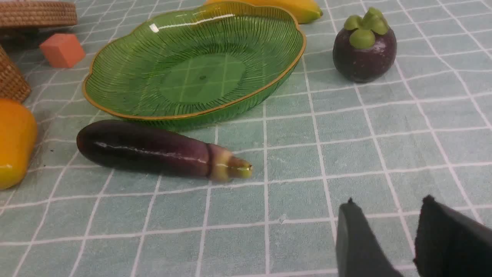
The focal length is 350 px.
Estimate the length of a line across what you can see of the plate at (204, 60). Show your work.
Physical size ≈ 24.0 cm
Opposite edges: (82, 90), (305, 44)
Size in the image = √((305 − 82)² + (90 − 44)²) = 228 px
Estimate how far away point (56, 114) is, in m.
0.415
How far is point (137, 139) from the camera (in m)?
0.300
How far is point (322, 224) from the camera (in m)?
0.252
